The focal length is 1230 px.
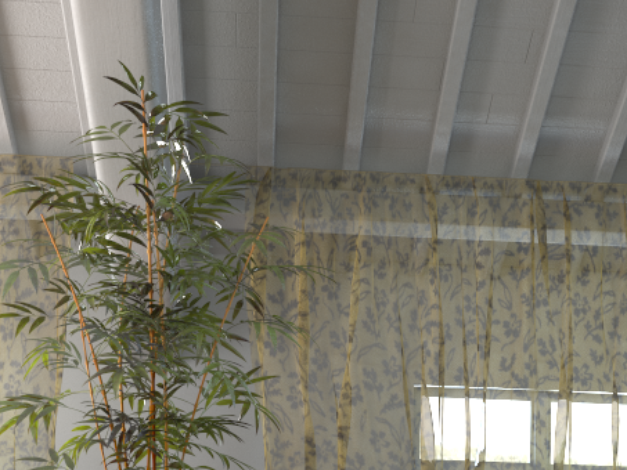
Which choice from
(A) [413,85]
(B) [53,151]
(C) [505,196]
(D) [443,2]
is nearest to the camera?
(D) [443,2]

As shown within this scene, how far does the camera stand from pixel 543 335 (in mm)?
11708

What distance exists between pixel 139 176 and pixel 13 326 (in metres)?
7.15

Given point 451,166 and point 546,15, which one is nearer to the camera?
point 546,15

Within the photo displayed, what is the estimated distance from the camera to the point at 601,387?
1099 centimetres

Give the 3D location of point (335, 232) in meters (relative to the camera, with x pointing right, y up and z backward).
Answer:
(0.22, 0.02, -11.91)

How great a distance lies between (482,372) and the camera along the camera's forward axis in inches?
454

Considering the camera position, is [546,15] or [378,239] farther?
[378,239]

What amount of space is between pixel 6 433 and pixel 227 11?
8.42m

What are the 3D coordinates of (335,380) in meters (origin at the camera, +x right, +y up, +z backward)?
(0.22, -1.44, -12.01)

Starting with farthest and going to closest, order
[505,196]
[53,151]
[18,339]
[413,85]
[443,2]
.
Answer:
1. [18,339]
2. [505,196]
3. [53,151]
4. [413,85]
5. [443,2]

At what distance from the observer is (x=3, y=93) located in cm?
589

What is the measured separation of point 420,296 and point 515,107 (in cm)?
630

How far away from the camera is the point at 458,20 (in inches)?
214

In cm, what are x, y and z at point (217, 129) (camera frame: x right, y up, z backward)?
(-39, 43, -506)

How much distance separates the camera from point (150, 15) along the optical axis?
15.8ft

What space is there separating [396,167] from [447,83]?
2.26 feet

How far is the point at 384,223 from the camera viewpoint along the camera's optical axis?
478 inches

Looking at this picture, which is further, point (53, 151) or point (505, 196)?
point (505, 196)

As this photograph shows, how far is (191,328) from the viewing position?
4.55 metres

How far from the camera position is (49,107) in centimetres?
600

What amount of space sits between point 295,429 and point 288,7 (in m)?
7.10

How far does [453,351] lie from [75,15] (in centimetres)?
769
